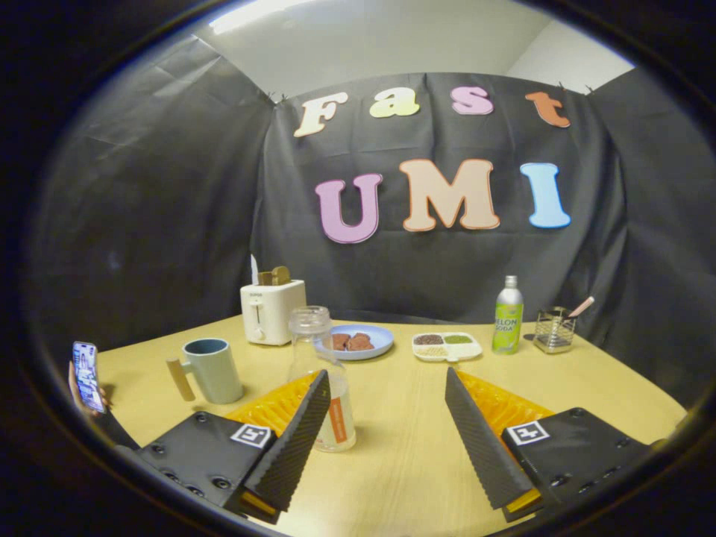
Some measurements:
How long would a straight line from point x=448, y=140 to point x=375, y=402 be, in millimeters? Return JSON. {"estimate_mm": 1048}
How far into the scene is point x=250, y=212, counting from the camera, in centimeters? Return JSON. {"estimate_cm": 122.6}
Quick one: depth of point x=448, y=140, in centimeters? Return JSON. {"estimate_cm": 83.5}
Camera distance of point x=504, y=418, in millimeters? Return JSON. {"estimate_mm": 70}
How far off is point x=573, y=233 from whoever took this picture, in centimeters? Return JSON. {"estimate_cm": 60.2}
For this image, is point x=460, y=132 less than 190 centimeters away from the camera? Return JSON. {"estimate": true}
